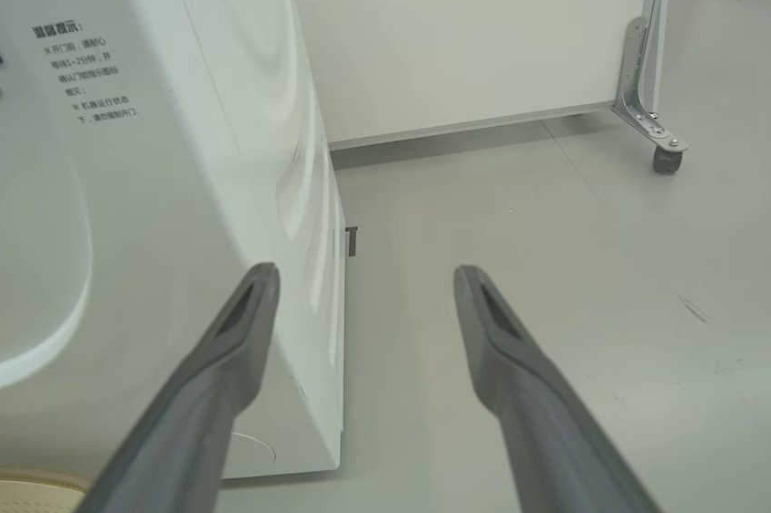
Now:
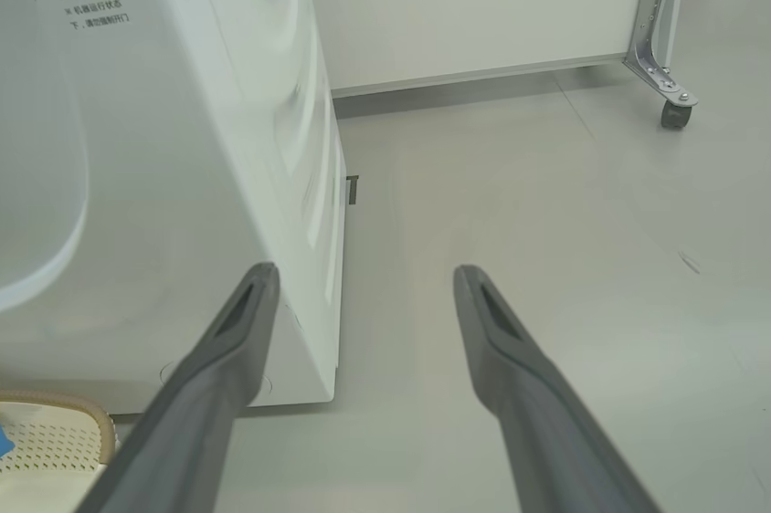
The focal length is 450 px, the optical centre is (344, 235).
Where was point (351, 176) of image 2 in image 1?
[349, 227]
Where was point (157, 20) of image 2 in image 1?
[163, 112]
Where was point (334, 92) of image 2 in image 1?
[331, 145]
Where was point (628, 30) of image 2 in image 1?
[614, 80]
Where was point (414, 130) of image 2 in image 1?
[410, 180]
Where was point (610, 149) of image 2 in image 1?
[605, 195]
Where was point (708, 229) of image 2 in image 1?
[708, 274]
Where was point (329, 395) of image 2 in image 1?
[334, 463]
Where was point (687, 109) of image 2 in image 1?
[678, 154]
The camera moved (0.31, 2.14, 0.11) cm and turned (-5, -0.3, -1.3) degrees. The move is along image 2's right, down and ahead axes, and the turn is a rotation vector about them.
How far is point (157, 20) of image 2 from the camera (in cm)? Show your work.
Match in image 1: (163, 112)
Lens distortion: small
Without the rotation = (163, 112) rotated by (5, 0.3, 1.3) degrees = (164, 65)
Disparity in y = 65 - 20 = 45 px
Pixels from centre = 65 - 235 = -170 px
Depth = (focal length * move down - pixels from centre * move ahead) / disparity = (450 * 2.14 - (-170) * 0.11) / 45 = (963 - (-18.7)) / 45 = 981.7 / 45 = 21.8 cm
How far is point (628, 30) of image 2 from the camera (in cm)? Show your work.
Match in image 1: (614, 80)
Lens distortion: too large to triangulate
Depth by eye: about 85.7 cm
